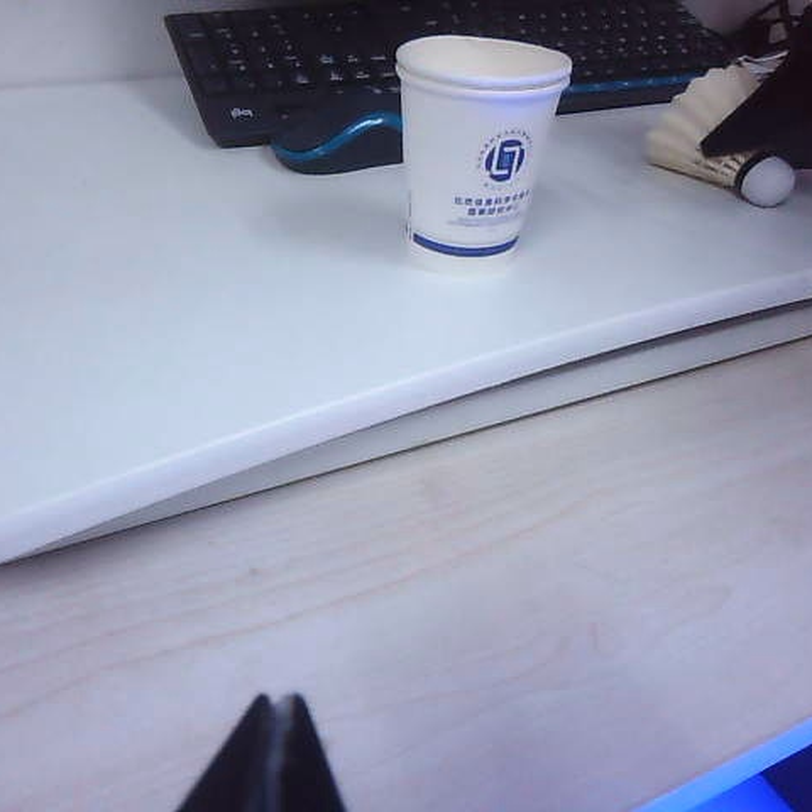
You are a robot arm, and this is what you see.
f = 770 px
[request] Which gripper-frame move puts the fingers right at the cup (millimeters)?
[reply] right by 54 mm, up by 40 mm, forward by 253 mm
